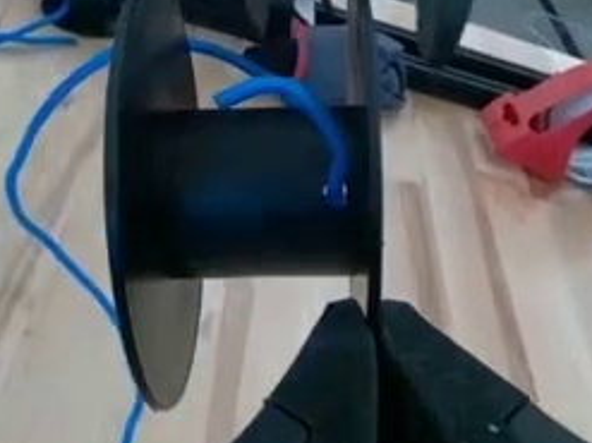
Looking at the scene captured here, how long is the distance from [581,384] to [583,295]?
3.32 inches

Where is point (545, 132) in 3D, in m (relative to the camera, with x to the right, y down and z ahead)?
(0.187, -0.067, 0.579)

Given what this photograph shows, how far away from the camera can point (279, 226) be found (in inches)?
4.63

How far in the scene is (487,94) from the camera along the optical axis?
0.65m

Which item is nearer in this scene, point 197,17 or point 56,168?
point 56,168

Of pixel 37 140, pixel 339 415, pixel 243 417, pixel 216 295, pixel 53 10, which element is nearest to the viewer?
pixel 339 415

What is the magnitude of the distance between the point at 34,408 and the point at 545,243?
0.36m

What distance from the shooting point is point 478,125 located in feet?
2.09

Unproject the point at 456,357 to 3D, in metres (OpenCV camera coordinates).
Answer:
(0.018, 0.015, 0.085)

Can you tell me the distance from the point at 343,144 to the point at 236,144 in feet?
0.06

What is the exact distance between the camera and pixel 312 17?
63.7cm

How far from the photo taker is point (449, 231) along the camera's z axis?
508 millimetres

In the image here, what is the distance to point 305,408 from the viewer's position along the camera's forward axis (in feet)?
0.24

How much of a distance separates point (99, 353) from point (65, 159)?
14.3 centimetres

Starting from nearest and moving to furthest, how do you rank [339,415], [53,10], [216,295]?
[339,415] < [216,295] < [53,10]

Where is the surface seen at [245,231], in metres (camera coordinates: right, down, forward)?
(-0.008, 0.001, 0.118)

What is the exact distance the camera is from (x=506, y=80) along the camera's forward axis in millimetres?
696

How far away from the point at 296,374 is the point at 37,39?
0.50 metres

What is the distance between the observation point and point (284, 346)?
389 millimetres

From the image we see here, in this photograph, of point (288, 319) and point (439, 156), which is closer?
point (288, 319)

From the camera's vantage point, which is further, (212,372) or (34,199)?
(34,199)

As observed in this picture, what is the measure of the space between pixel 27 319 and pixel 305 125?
0.885ft

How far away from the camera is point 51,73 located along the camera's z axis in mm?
509
